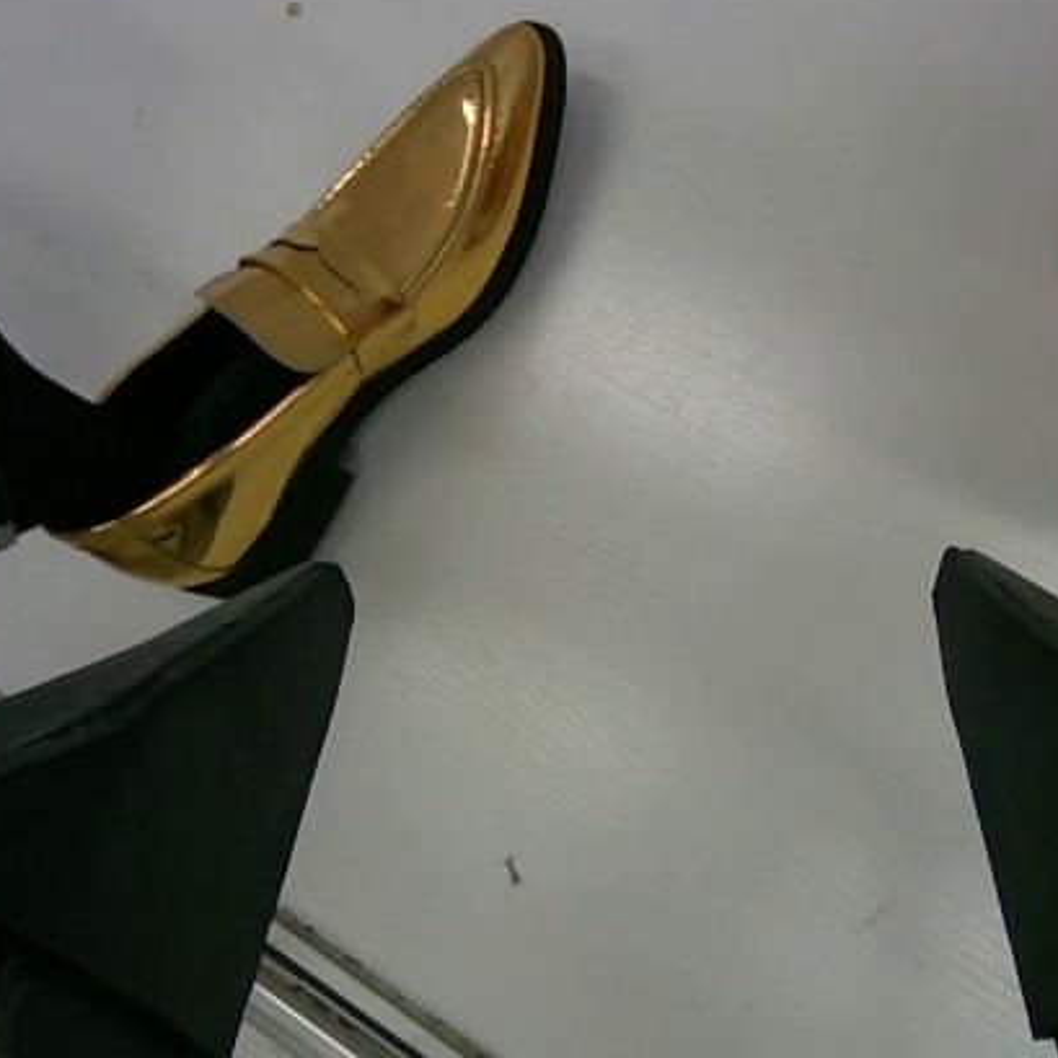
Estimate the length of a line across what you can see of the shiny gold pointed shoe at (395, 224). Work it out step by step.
Physical size ≈ 28.0 cm
Edge pixels: (133, 573), (544, 27)
Size in the image = √((544 - 133)² + (573 - 27)²) = 683 px
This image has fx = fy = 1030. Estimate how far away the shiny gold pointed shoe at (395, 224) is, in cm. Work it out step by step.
Depth = focal length × physical size / size in the image = 1030 × 28.0 / 683 = 42.2 cm
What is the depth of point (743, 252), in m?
0.450
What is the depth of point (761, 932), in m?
0.423
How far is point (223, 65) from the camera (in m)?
0.515
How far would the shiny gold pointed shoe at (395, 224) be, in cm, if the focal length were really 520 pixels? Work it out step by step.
Depth = focal length × physical size / size in the image = 520 × 28.0 / 683 = 21.3 cm
